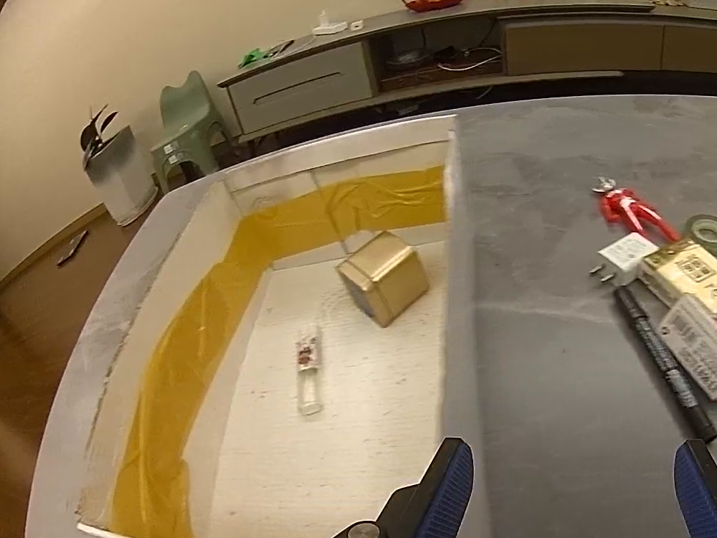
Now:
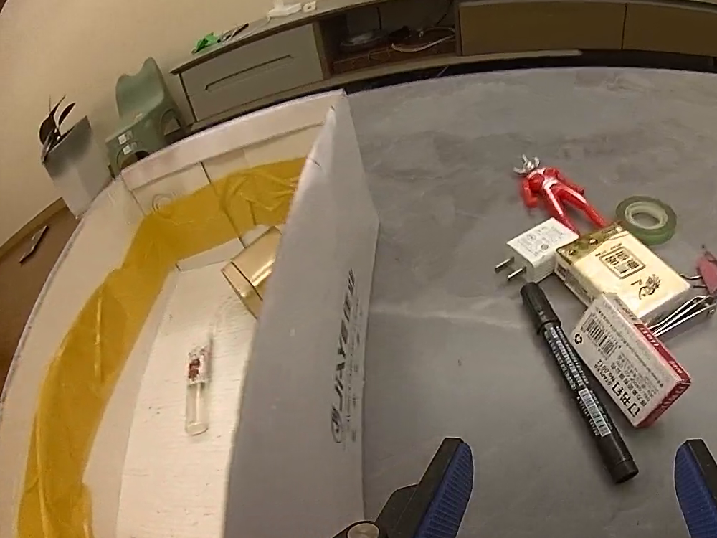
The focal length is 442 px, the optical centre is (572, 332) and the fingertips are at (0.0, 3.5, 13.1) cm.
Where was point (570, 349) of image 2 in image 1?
[658, 339]
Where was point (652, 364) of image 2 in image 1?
out of view
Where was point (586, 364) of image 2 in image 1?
[673, 350]
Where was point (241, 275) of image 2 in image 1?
[360, 272]
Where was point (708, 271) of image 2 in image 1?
out of view
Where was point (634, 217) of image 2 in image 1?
[700, 232]
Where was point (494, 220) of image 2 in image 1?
[579, 233]
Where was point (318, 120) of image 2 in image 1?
[440, 137]
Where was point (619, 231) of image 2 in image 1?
[692, 244]
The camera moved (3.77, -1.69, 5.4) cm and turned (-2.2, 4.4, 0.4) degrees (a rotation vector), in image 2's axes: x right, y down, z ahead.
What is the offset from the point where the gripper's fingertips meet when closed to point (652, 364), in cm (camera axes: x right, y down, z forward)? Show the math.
In image 1: out of view, so can't triangulate
Depth ≈ 22.4 cm
Right of the camera = (x − centre x) × depth ÷ focal length = (652 − 572) × 22.4 ÷ 442 = 4.1 cm
Down from the camera = (y − centre y) × depth ÷ focal length = (364 − 332) × 22.4 ÷ 442 = 1.6 cm
From the fingertips = (right, down, depth) − fingertips = (4.1, 1.6, 22.4) − (0.0, 3.5, 13.1) = (4.1, -1.9, 9.3) cm
If I closed now, would that point be between the fingertips? no
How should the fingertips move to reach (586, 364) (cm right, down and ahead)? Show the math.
In image 1: (673, 350)
Lens distortion: small
With the camera's turn undone = (673, 350) rotated by (2.2, -4.4, -0.4) degrees = (638, 332)
Parallax in x = 638 − 586 = 52 px
Pixels from centre = 638 − 572 = 66 px
Depth = (focal length × move right − pixels from centre × move ahead) ÷ parallax = (442 × 3.77 − 66 × 5.4) ÷ 52 = (1666.34 − 356.4) ÷ 52 = 1309.94 ÷ 52 = 25.2 cm
Right of the camera = (x − centre x) × depth ÷ focal length = (586 − 572) × 25.2 ÷ 442 = 0.8 cm
Down from the camera = (y − centre y) × depth ÷ focal length = (364 − 332) × 25.2 ÷ 442 = 1.8 cm
From the fingertips = (right, down, depth) − fingertips = (0.8, 1.8, 25.2) − (0.0, 3.5, 13.1) = (0.8, -1.7, 12.1) cm
If I closed now, would that point be between the fingertips? no
